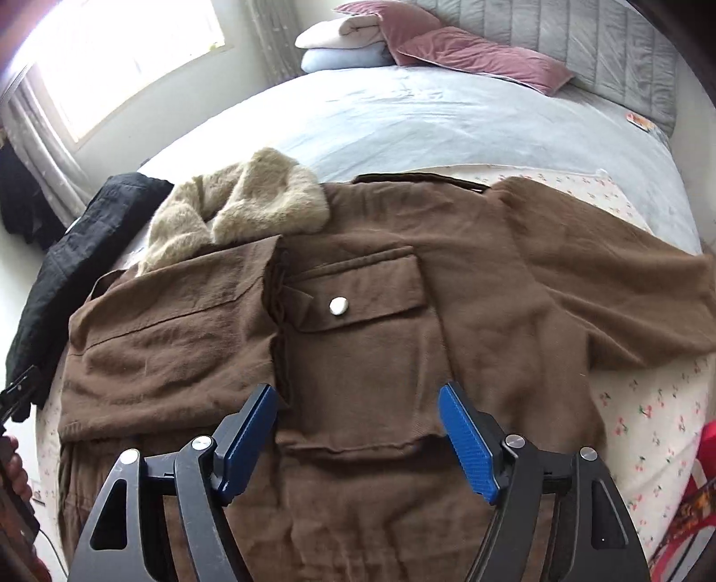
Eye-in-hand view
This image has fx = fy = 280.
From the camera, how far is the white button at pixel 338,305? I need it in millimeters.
186
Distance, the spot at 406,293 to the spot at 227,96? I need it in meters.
2.38
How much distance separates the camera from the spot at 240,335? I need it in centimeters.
18
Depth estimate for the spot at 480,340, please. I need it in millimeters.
158
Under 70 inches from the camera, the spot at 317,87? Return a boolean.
true
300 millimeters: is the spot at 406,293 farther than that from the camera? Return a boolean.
false
